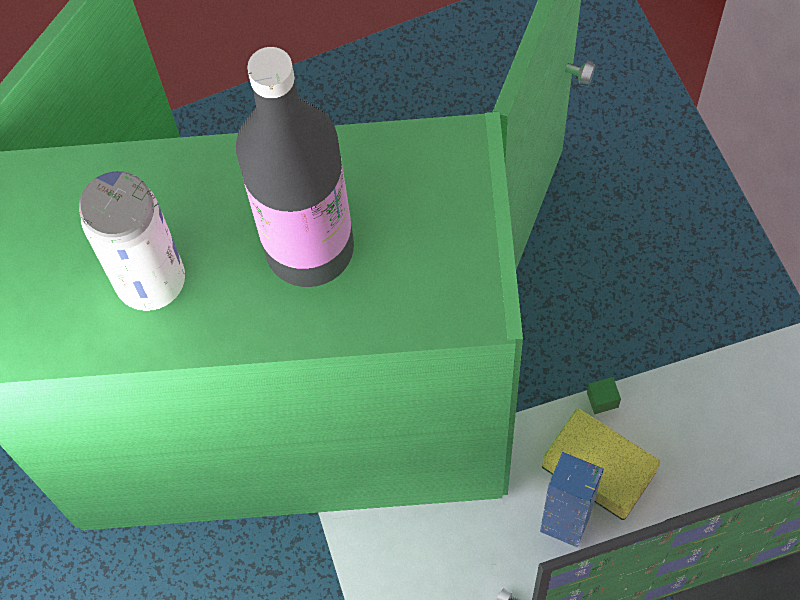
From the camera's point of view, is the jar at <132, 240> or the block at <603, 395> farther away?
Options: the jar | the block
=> the block
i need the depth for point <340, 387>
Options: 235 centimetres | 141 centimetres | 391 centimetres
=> 141 centimetres
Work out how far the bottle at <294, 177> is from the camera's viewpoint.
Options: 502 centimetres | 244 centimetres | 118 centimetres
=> 118 centimetres
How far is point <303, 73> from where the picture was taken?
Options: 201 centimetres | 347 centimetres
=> 201 centimetres
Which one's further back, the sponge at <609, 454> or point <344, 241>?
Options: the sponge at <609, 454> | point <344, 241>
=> the sponge at <609, 454>
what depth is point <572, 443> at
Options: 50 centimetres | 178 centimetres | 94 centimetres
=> 178 centimetres
